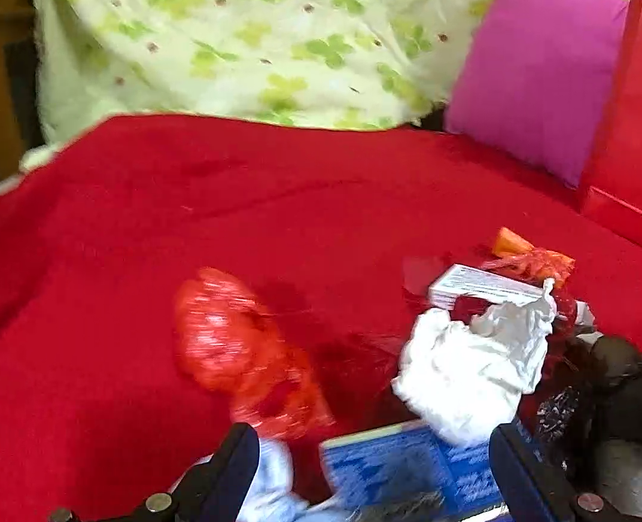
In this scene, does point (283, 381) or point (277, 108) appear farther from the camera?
point (277, 108)

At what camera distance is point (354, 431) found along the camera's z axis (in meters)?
0.177

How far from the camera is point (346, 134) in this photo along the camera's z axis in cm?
58.7

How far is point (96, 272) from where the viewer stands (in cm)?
31.4

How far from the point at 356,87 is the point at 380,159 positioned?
12.87 inches

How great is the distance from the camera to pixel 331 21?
0.711 m

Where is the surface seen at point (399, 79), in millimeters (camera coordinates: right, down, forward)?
(159, -414, 740)

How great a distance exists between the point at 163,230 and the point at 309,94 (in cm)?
45.5

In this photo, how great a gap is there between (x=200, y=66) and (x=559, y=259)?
26.33 inches

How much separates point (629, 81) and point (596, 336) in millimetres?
309

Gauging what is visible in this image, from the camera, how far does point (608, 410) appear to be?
0.116 m

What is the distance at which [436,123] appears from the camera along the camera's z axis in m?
0.750

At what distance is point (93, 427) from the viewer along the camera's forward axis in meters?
0.183

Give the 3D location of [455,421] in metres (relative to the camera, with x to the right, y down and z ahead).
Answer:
(0.051, 0.060, 0.123)

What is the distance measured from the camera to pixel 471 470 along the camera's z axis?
0.402 ft

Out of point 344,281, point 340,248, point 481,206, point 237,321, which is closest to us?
point 237,321

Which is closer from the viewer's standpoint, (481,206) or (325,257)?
(325,257)

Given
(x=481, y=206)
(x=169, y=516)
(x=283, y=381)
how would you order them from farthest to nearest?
1. (x=481, y=206)
2. (x=283, y=381)
3. (x=169, y=516)

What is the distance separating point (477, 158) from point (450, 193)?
0.531ft

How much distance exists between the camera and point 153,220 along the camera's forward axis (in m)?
0.373

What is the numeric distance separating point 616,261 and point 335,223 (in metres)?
0.295

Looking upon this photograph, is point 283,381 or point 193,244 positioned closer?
point 283,381

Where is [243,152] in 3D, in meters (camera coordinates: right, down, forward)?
(-0.106, -0.148, 0.477)
